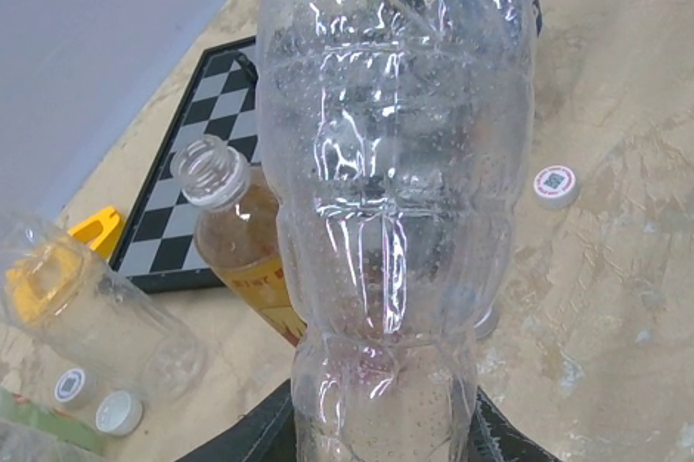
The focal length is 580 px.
If a depth cutoff kept only the closer of the bottle @ (235,229) and the white cap @ (557,185), would the bottle @ (235,229) be kept? -> yes
If a detector's box for the bottle @ (235,229) landed squarely on the white cap @ (557,185), is the box displaced to the left or right of where it belongs? -> right
Which way should a wrist camera swing, right or left, to re-center its view from the white cap @ (557,185) to the bottle @ (235,229)? -> left
Compared with the right side of the image, does the left side show more or less of the chessboard @ (157,256)? -> more
